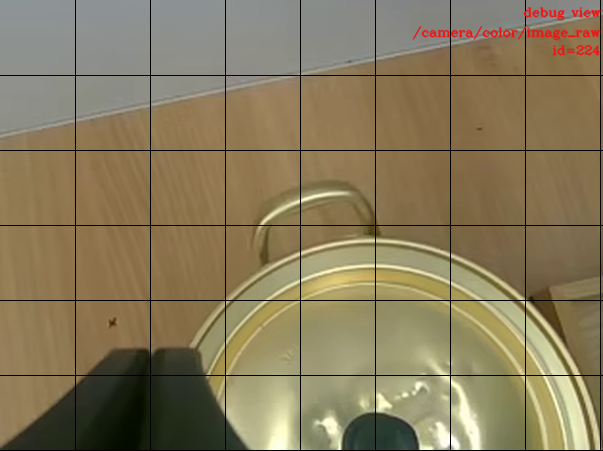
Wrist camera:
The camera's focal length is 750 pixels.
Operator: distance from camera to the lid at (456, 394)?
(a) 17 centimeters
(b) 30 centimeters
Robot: b
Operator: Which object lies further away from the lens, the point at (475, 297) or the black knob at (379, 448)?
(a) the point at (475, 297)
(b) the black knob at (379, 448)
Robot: a
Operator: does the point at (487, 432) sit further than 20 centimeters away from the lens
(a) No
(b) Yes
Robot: b
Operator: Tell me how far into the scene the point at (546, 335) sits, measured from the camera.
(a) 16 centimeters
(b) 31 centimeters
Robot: b
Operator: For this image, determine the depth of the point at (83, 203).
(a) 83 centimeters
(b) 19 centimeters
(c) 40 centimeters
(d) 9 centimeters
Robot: c
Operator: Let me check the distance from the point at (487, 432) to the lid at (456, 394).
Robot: 2 centimeters.
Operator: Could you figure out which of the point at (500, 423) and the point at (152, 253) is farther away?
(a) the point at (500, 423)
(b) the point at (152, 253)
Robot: b
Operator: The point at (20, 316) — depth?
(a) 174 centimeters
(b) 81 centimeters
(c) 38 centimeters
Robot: c
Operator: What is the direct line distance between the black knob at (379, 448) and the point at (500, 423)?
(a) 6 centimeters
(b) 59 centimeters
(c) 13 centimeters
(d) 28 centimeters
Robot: a
